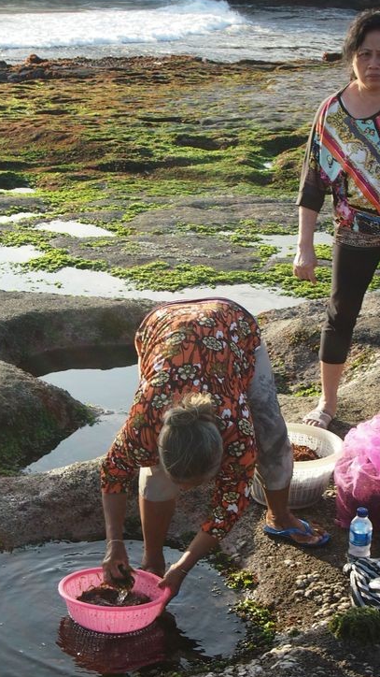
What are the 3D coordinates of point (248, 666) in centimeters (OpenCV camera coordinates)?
(22, 125, 373)

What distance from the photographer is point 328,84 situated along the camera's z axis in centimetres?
2025

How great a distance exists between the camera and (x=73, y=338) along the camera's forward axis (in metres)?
7.32

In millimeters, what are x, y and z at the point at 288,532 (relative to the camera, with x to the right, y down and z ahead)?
(458, 897, 4525)

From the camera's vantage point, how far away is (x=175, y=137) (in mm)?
14990

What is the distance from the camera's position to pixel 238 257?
942 cm

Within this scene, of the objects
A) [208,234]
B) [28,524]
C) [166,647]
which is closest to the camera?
[166,647]

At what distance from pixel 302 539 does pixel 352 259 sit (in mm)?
1469

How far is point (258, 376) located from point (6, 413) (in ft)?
7.10

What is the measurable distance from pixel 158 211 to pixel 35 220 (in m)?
1.37

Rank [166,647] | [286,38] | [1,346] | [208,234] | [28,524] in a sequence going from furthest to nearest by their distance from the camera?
[286,38] → [208,234] → [1,346] → [28,524] → [166,647]

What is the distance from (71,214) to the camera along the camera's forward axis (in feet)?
36.5

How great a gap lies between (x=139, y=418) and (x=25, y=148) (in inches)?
464

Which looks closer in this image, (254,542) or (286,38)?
(254,542)

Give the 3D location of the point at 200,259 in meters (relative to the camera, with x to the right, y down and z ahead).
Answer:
(0.10, -0.75, 9.36)

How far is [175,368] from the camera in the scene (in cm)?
348

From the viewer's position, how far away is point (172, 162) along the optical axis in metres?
13.6

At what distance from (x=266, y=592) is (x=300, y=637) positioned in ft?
1.52

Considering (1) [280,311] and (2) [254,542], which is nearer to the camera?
(2) [254,542]

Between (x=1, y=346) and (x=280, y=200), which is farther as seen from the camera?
(x=280, y=200)

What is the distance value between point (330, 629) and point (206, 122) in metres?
13.1

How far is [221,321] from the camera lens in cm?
369

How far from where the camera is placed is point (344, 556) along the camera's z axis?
4424 mm
